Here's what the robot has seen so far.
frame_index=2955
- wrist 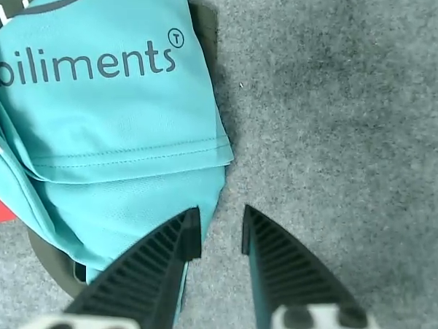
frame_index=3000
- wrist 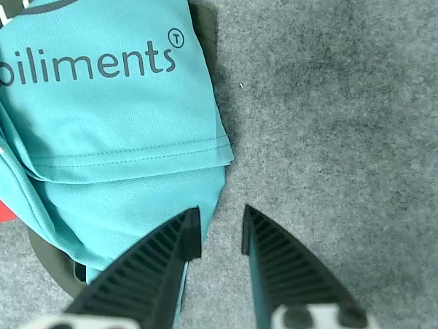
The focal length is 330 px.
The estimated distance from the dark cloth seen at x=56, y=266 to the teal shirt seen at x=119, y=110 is 13.3 cm.
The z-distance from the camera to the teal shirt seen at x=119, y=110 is 18.9 cm.
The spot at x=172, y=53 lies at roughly 19.3 cm from the camera.
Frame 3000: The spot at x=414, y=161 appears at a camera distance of 23.7 cm.
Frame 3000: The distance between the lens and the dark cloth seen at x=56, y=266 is 24.2 cm.
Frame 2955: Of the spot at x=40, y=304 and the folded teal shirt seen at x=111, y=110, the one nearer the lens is the folded teal shirt seen at x=111, y=110.
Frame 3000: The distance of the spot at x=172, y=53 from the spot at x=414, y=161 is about 18.4 cm.
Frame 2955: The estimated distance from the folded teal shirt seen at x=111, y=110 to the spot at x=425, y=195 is 22.4 cm.
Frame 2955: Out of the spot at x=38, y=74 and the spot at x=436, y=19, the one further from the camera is the spot at x=436, y=19.
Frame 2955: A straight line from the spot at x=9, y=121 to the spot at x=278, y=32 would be 17.9 cm long.
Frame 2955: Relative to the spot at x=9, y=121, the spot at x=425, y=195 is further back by 5.9 cm.
